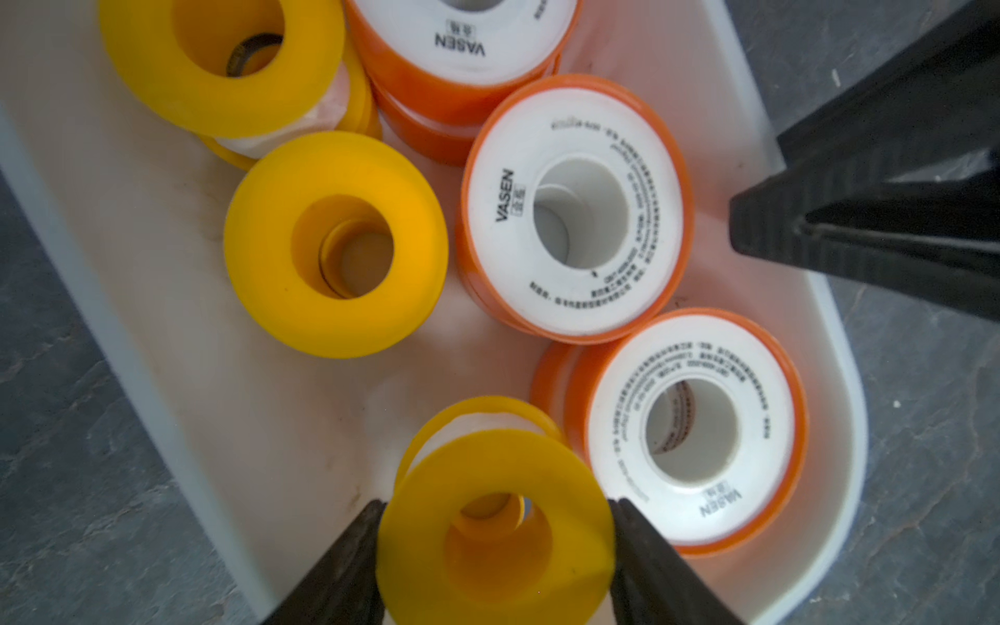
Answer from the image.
Operator: I want to know how far the white storage box near (279, 430) is from the camera. Answer in metres.
Robot: 0.097 m
Operator: The yellow tape spool near (335, 180): how wide? Answer in metres.
Robot: 0.058 m
